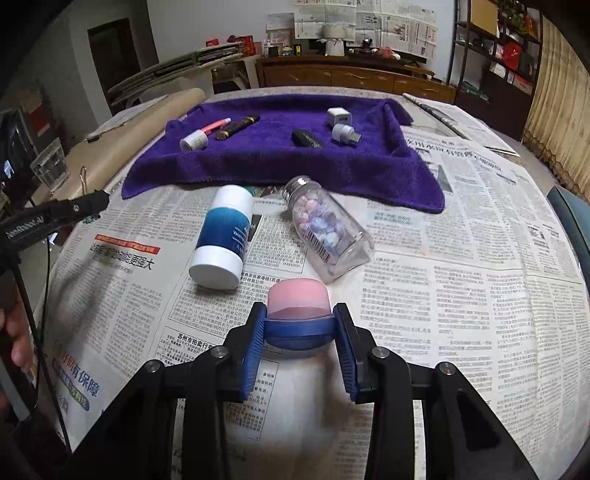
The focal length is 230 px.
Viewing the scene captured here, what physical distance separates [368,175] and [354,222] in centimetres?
7.1

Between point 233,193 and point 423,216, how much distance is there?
166 millimetres

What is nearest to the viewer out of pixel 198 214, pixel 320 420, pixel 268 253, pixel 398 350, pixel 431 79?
pixel 320 420

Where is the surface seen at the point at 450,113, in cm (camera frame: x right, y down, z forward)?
(36.8, -33.6, 38.5)

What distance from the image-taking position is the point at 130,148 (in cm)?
31.7

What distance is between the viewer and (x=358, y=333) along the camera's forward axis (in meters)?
0.091

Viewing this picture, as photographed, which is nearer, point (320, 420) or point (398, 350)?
point (320, 420)

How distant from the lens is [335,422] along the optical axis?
0.101 m

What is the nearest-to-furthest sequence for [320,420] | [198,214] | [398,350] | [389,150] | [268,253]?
[320,420]
[398,350]
[268,253]
[198,214]
[389,150]

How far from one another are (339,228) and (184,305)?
0.401 feet

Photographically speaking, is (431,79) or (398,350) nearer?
(398,350)

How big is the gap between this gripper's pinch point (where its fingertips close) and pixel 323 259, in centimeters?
3.8

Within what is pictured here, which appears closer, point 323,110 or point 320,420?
point 320,420

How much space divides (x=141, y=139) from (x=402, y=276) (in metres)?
0.502

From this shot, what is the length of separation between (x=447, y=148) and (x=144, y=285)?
420 millimetres

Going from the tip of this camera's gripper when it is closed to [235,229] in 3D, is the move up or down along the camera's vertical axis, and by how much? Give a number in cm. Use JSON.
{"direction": "up", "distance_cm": 5.2}

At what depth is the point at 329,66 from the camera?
1465mm

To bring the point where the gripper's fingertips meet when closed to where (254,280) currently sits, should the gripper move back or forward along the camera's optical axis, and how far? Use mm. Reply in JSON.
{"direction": "forward", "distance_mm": 30}

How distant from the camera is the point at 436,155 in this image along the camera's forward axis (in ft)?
0.833

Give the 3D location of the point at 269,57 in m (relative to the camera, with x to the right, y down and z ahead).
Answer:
(-0.271, -1.744, 1.471)

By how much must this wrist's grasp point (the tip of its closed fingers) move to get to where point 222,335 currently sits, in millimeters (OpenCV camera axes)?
(-52, 18, 6)

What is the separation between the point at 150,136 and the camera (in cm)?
35.8

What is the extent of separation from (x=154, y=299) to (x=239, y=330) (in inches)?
4.22

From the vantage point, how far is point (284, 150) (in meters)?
0.193

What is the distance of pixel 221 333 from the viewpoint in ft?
0.447

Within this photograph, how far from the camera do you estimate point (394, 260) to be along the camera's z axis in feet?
0.532

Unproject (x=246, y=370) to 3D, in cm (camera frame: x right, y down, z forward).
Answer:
(-1.9, 4.3, 7.2)
